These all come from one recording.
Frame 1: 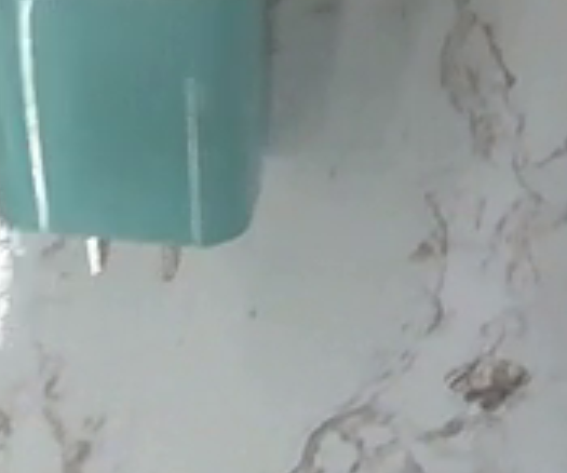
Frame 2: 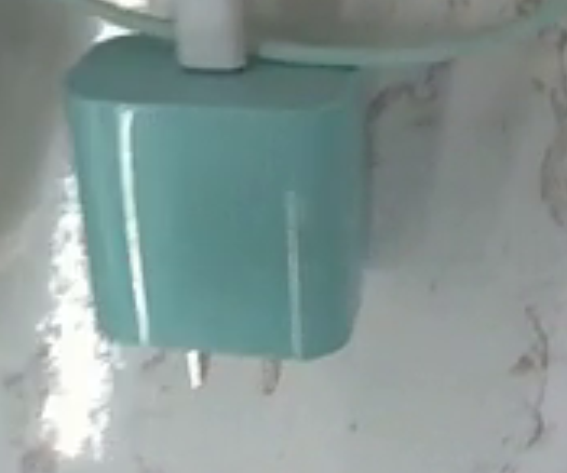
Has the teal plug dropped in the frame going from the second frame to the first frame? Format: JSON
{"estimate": "no"}
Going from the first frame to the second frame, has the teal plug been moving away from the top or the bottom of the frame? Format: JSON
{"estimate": "the top"}
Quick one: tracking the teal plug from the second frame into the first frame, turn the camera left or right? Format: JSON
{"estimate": "left"}
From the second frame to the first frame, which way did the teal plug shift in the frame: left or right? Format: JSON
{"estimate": "left"}
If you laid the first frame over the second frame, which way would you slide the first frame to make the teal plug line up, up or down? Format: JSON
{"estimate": "down"}
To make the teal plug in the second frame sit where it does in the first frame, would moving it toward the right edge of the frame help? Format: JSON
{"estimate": "no"}
